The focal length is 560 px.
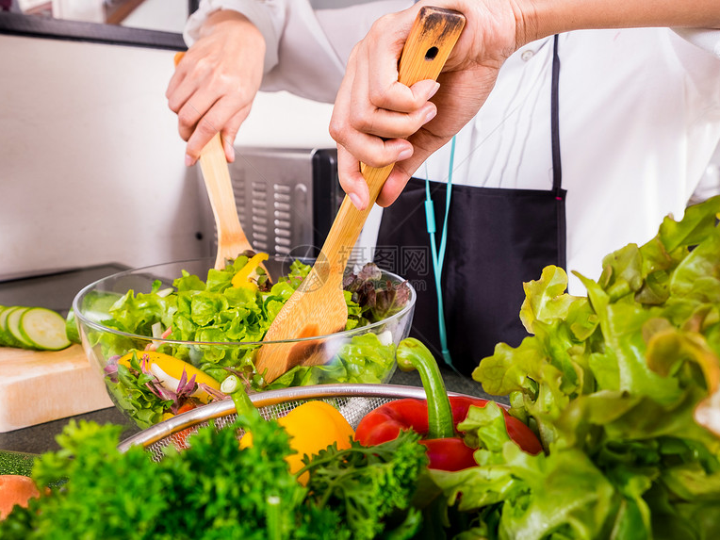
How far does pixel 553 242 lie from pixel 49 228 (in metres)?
1.38

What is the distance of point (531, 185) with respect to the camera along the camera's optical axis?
98cm

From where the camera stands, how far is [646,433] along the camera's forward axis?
24cm

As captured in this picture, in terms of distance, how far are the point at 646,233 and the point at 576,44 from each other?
13.0 inches

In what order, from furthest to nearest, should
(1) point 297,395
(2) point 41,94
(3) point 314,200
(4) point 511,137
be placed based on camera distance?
(2) point 41,94
(3) point 314,200
(4) point 511,137
(1) point 297,395

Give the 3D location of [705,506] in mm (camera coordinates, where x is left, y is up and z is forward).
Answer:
(-145, -99, 238)

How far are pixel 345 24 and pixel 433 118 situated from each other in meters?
0.78

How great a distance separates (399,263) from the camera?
1.14m

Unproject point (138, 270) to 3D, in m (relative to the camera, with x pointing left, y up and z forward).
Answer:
(0.35, 0.00, 0.88)

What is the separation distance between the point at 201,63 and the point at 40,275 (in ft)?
3.35

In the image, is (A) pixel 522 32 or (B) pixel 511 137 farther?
(B) pixel 511 137

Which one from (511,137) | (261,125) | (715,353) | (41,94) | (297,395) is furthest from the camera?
(261,125)

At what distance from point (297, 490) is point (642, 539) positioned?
0.14 m

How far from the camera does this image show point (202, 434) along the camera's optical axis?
9.1 inches

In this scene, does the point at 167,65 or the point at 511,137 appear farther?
the point at 167,65

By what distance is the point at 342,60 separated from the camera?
4.32 ft

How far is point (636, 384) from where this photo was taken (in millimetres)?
246

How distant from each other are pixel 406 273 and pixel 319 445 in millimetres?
771

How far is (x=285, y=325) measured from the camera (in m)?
0.63

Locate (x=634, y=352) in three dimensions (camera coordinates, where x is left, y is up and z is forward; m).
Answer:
(-0.12, -0.04, 0.25)

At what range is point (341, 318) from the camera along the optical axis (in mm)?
677

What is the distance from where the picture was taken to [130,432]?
2.19 ft

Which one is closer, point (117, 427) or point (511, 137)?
point (117, 427)
